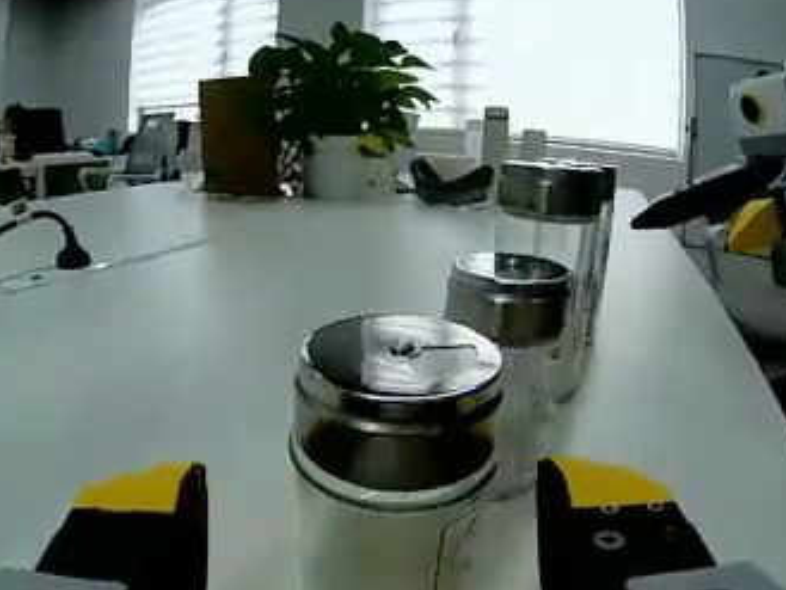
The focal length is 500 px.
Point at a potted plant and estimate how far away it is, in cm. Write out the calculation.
Position in the image: (342, 94)
Edges: (328, 43), (392, 187)
Apparent size = √((392 - 328)² + (187 - 43)²) = 158 px
Actual size ≈ 32.7 cm
Distance from the camera = focal length × actual size / apparent size = 500 × 32.7 / 158 = 103.5 cm
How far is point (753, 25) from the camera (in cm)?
168.0
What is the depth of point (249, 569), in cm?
13.1
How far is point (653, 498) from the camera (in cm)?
8.0
